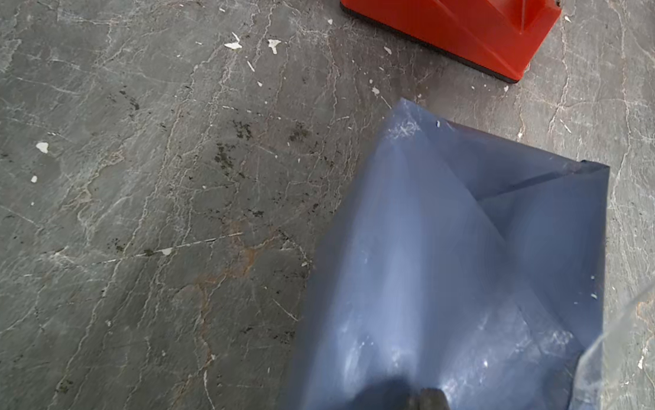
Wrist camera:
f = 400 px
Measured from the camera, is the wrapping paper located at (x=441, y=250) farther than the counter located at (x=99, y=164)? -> nope
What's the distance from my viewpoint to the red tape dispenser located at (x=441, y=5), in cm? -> In camera coordinates, the red tape dispenser located at (x=441, y=5) has a depth of 26.0 centimeters.
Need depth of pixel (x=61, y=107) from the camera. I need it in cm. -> From the viewpoint of this photo, pixel (x=61, y=107) is 24.2 centimeters away.
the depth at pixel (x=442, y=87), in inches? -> Pixel (x=442, y=87) appears at a camera distance of 11.2 inches.
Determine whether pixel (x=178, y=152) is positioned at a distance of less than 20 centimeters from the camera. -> nope
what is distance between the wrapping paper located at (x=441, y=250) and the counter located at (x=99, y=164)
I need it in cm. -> The distance of the wrapping paper located at (x=441, y=250) from the counter located at (x=99, y=164) is about 19.9 centimeters.
